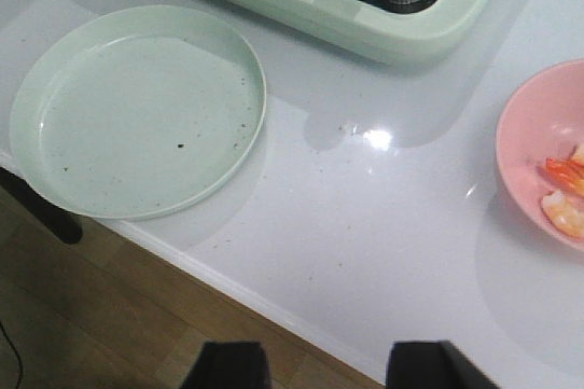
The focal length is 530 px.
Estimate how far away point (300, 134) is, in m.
0.390
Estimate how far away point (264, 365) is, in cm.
10.1
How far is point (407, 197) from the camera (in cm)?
36.5
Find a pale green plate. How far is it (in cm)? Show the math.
Position in the image: (138, 115)
Edges: (12, 112), (263, 112)
Apparent size = 263 - 12 = 251 px
Physical size: about 18.3 cm
Distance from the camera = focal length * physical size / apparent size = 530 * 18.3 / 251 = 38.6 cm
